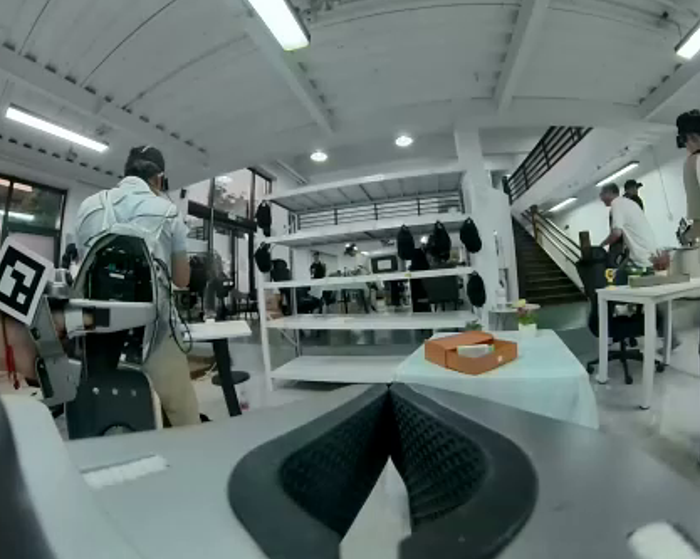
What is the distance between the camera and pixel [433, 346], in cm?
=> 90.7 centimeters
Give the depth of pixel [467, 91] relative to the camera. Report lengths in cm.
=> 210.6 centimeters
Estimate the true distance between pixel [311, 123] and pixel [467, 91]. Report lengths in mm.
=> 1862 millimeters
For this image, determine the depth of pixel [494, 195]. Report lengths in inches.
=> 155.7 inches
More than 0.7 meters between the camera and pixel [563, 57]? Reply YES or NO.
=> YES
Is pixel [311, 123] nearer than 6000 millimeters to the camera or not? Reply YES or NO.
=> YES
